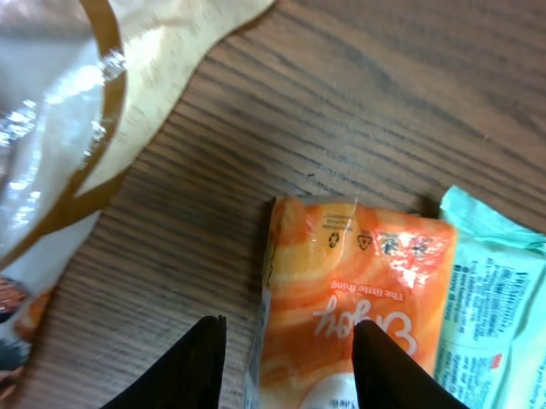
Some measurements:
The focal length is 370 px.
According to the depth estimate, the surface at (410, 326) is 10 centimetres from the camera.
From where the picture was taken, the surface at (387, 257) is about 10 centimetres away.
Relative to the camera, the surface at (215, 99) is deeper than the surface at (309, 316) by 2 centimetres.
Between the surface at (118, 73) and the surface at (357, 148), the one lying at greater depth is the surface at (357, 148).
